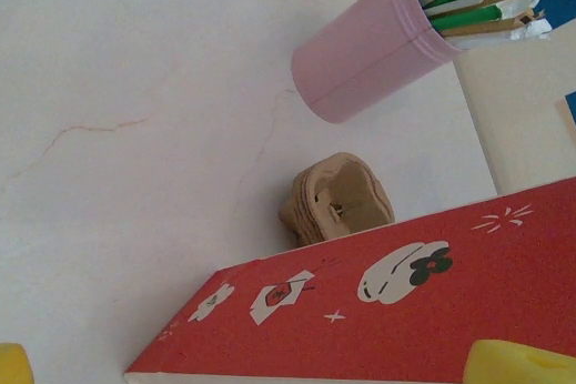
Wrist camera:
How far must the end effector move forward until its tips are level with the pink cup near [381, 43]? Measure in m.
Approximately 0.367 metres
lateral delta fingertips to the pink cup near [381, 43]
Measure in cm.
Right by 12.9 centimetres
